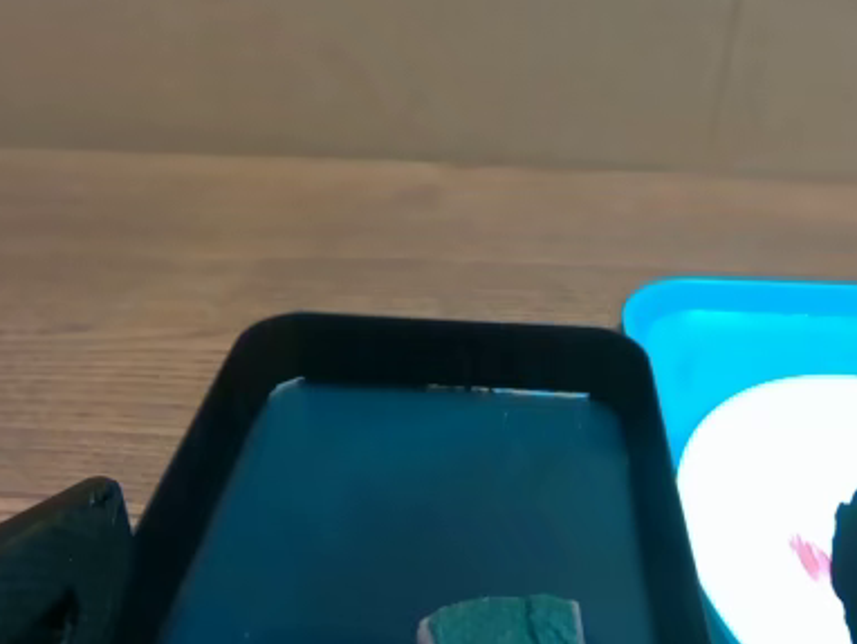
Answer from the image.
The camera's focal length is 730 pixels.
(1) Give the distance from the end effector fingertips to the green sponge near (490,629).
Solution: 0.155 m.
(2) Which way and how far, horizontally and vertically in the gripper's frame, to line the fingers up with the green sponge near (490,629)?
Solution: 0.002 m to the right; 0.131 m down.
